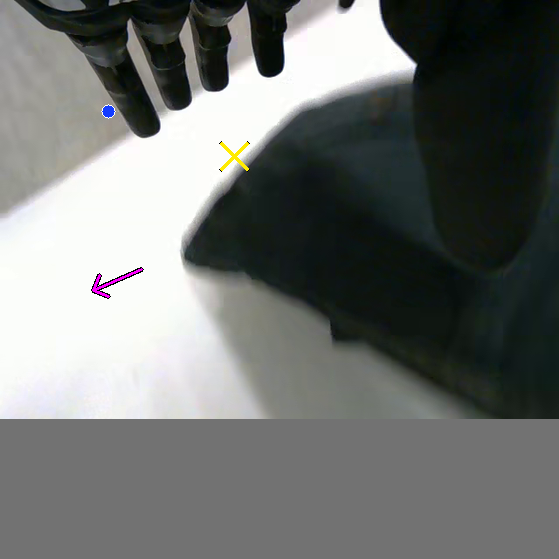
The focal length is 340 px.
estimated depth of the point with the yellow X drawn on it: 388 mm
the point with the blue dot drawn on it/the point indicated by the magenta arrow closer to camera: the point indicated by the magenta arrow
